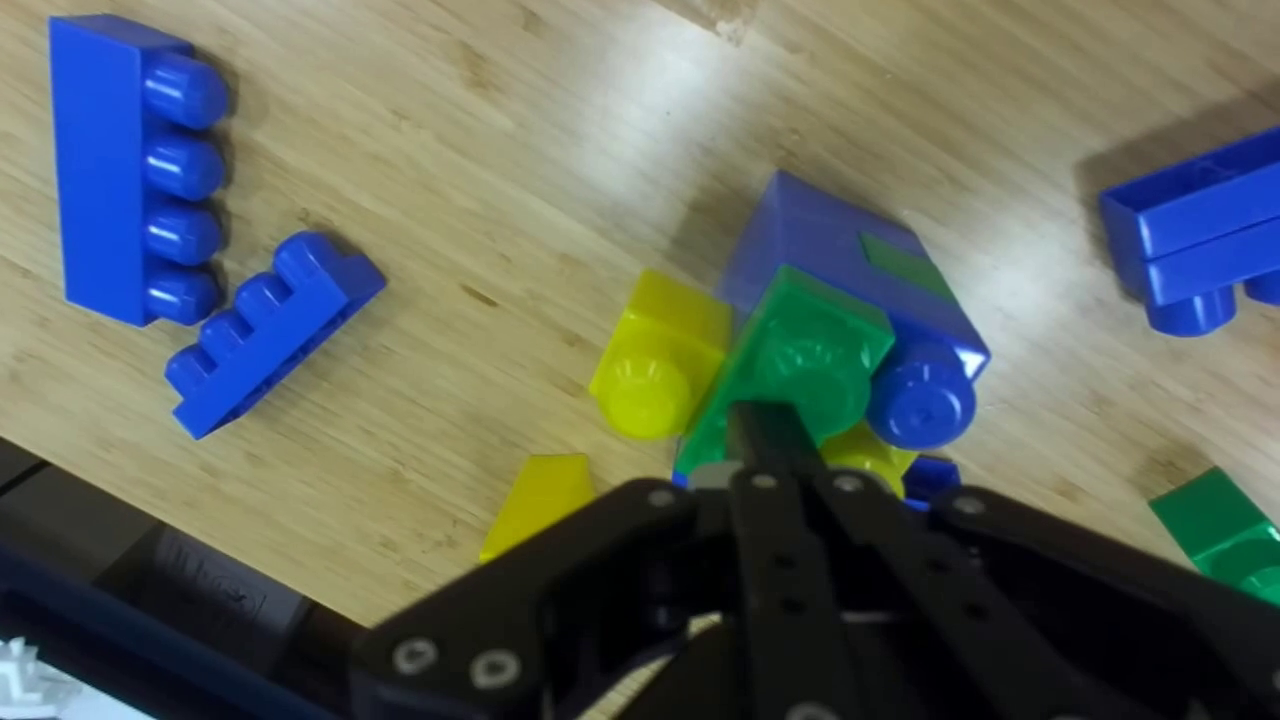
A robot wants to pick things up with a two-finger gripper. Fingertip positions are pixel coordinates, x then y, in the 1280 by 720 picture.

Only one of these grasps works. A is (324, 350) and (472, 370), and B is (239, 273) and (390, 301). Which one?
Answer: B

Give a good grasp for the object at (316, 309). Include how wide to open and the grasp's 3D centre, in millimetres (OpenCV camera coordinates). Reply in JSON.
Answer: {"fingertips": [[242, 266], [327, 359]], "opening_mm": 56, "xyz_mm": [-168, -24, 348]}

